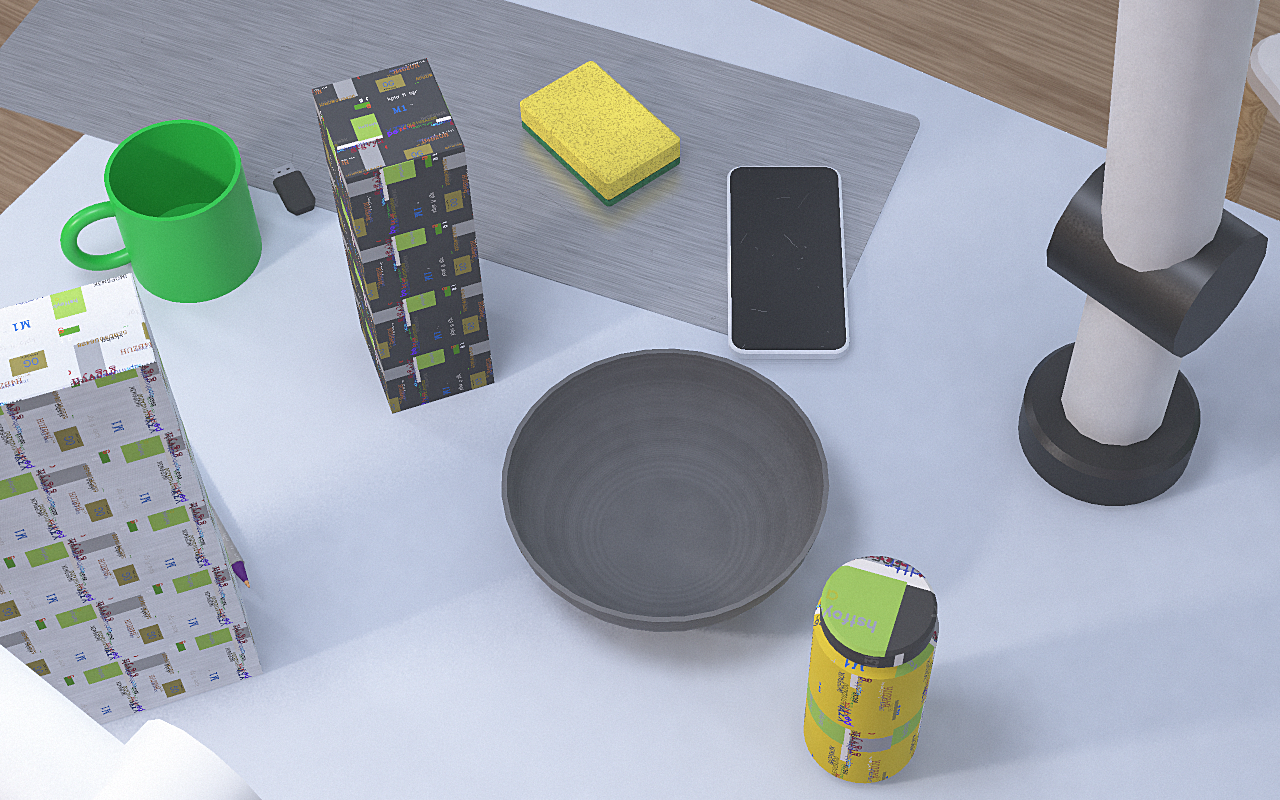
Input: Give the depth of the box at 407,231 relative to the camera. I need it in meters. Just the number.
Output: 1.14
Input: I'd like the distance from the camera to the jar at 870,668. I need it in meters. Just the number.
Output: 1.01
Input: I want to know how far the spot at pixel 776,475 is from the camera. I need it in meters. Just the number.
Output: 1.20
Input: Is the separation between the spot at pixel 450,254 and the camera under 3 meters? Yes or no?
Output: yes
